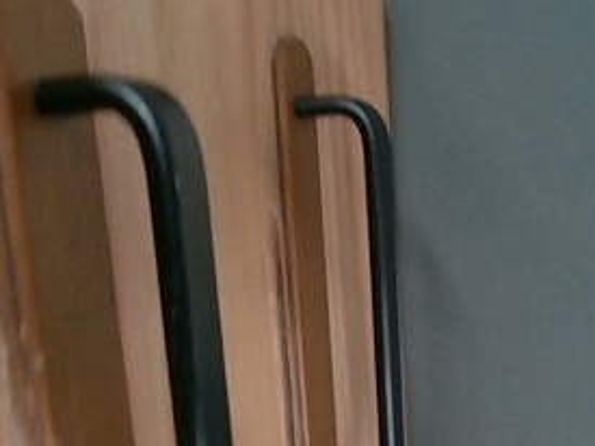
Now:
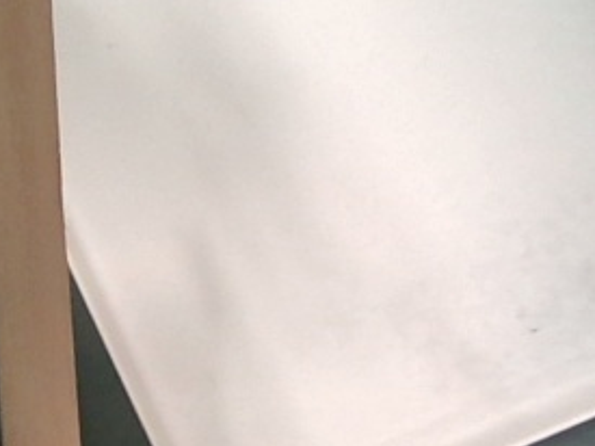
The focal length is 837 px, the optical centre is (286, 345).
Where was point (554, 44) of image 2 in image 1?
out of view
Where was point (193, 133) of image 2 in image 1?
out of view
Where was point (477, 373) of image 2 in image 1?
out of view
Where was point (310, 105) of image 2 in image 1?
out of view
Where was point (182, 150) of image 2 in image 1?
out of view
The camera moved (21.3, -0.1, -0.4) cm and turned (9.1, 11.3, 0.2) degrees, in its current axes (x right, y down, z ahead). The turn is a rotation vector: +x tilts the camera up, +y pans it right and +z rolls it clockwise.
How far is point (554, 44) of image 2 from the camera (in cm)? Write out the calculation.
In image 1: out of view, so can't triangulate
Depth by eye ≈ 35.9 cm
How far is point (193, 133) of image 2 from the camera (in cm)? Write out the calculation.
In image 1: out of view, so can't triangulate
Depth by eye ≈ 39.4 cm
